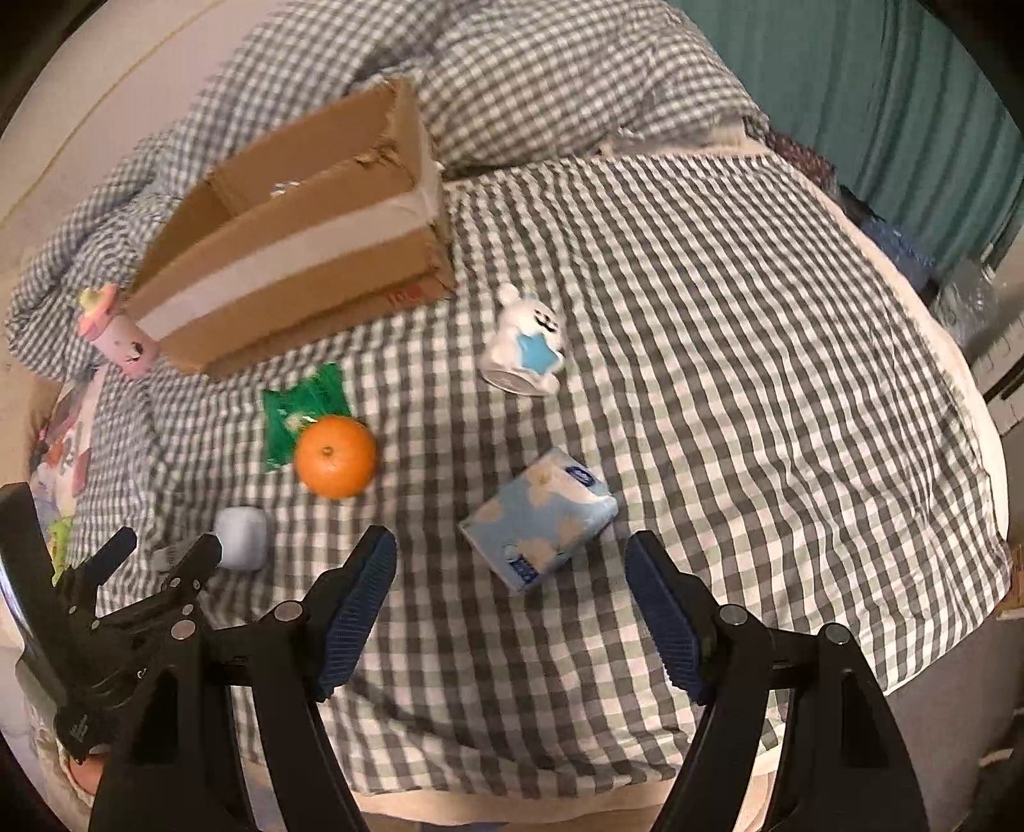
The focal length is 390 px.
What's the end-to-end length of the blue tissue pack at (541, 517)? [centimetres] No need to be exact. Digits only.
8
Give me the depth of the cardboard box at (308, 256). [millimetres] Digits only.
216
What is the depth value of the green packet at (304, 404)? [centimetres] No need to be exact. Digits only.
26
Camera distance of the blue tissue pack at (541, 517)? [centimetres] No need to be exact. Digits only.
21
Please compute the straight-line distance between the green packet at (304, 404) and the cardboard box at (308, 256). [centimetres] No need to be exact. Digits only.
11
